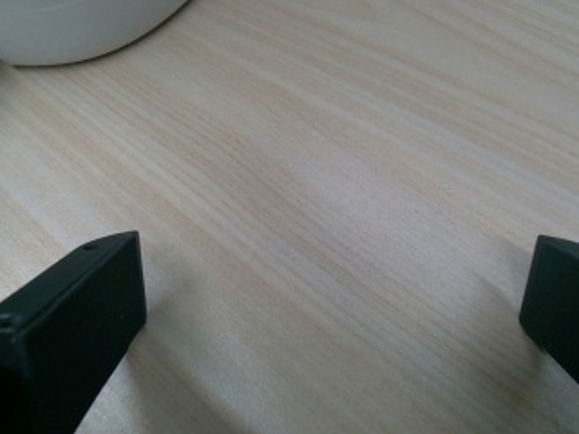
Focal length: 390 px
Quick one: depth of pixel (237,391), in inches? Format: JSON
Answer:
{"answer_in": 3.7}
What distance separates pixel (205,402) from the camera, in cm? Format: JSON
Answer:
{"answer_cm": 9.2}
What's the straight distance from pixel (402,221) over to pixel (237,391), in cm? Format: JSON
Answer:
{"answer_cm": 6.3}
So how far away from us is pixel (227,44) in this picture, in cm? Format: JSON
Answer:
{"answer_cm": 14.4}
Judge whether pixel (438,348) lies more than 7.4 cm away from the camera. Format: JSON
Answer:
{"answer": true}
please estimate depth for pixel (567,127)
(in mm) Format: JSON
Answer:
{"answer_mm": 126}
